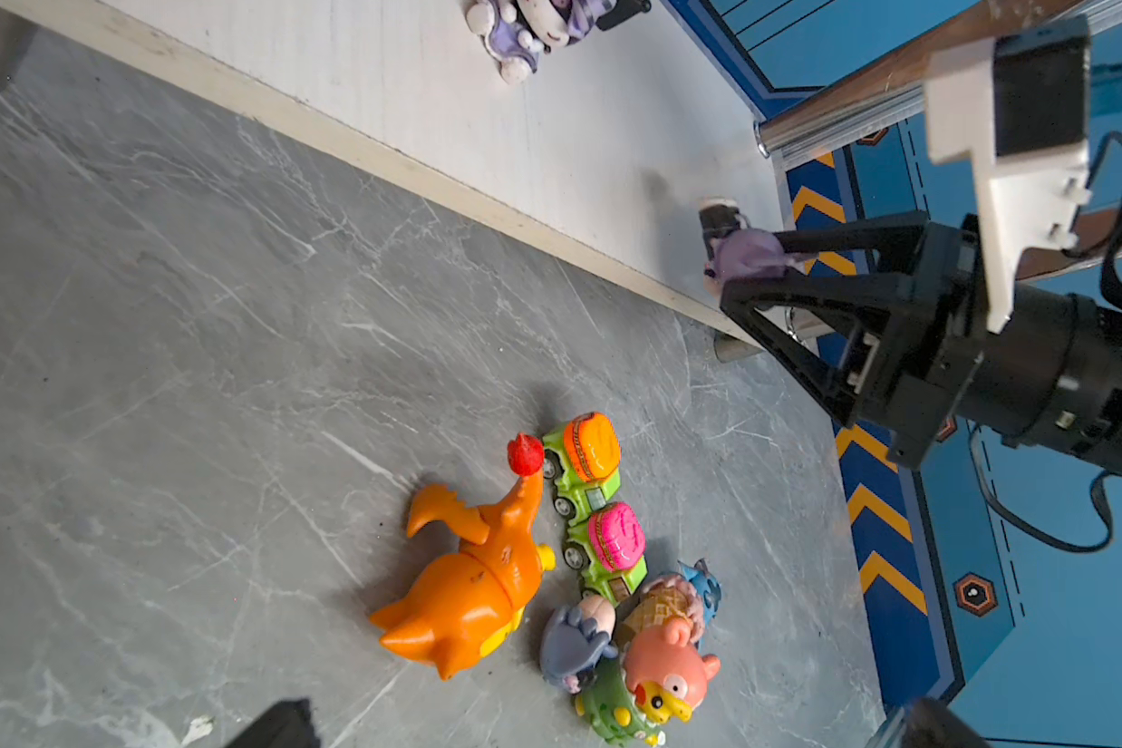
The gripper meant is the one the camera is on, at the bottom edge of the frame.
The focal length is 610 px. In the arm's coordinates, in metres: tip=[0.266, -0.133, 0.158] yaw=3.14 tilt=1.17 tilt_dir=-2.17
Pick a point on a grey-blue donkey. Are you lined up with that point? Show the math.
Grey-blue donkey: pixel (576, 641)
Spot straight below the gripper: (192, 705)
Error right in the picture ≈ 0.141 m
Error up in the picture ≈ 0.017 m
Picture right, in the arm's axes = (cos(yaw), sin(yaw)) = (cos(3.14), sin(3.14)) = (-1.000, 0.002)
Picture up, in the arm's axes = (-sin(yaw), cos(yaw)) = (-0.002, -1.000)
Move = error right × picture right + error up × picture up = 0.141 × (-1.000, 0.002) + 0.017 × (-0.002, -1.000) = (-0.141, -0.017) m
Goal = tip + move = (0.266, -0.133) + (-0.141, -0.017) = (0.125, -0.150) m
Length of the move = √((-0.141)² + (-0.017)²) = 0.142 m
Lined up (within 0.02 m)? 0.142 ≥ 0.02, so no
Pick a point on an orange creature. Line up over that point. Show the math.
Orange creature: pixel (466, 597)
Spot straight below the gripper: (192, 705)
Error right in the picture ≈ 0.068 m
Error up in the picture ≈ 0.030 m
Picture right, in the arm's axes = (cos(yaw), sin(yaw)) = (cos(3.14), sin(3.14)) = (-1.000, 0.002)
Picture up, in the arm's axes = (-sin(yaw), cos(yaw)) = (-0.002, -1.000)
Move = error right × picture right + error up × picture up = 0.068 × (-1.000, 0.002) + 0.030 × (-0.002, -1.000) = (-0.068, -0.030) m
Goal = tip + move = (0.266, -0.133) + (-0.068, -0.030) = (0.198, -0.163) m
Length of the move = √((-0.068)² + (-0.030)²) = 0.074 m
Lined up to begin with (within 0.02 m)? 0.074 ≥ 0.02, so no
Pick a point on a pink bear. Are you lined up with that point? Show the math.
Pink bear: pixel (665, 669)
Spot straight below the gripper: (192, 705)
Error right in the picture ≈ 0.175 m
Error up in the picture ≈ 0.005 m
Picture right, in the arm's axes = (cos(yaw), sin(yaw)) = (cos(3.14), sin(3.14)) = (-1.000, 0.002)
Picture up, in the arm's axes = (-sin(yaw), cos(yaw)) = (-0.002, -1.000)
Move = error right × picture right + error up × picture up = 0.175 × (-1.000, 0.002) + 0.005 × (-0.002, -1.000) = (-0.175, -0.005) m
Goal = tip + move = (0.266, -0.133) + (-0.175, -0.005) = (0.091, -0.138) m
Length of the move = √((-0.175)² + (-0.005)²) = 0.175 m
Lined up (within 0.02 m)? 0.175 ≥ 0.02, so no
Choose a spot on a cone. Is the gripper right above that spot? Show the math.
Cone: pixel (671, 597)
Spot straight below the gripper: (192, 705)
Error right in the picture ≈ 0.222 m
Error up in the picture ≈ 0.039 m
Picture right, in the arm's axes = (cos(yaw), sin(yaw)) = (cos(3.14), sin(3.14)) = (-1.000, 0.002)
Picture up, in the arm's axes = (-sin(yaw), cos(yaw)) = (-0.002, -1.000)
Move = error right × picture right + error up × picture up = 0.222 × (-1.000, 0.002) + 0.039 × (-0.002, -1.000) = (-0.222, -0.039) m
Goal = tip + move = (0.266, -0.133) + (-0.222, -0.039) = (0.044, -0.172) m
Length of the move = √((-0.222)² + (-0.039)²) = 0.225 m
Lined up (within 0.02 m)? 0.225 ≥ 0.02, so no
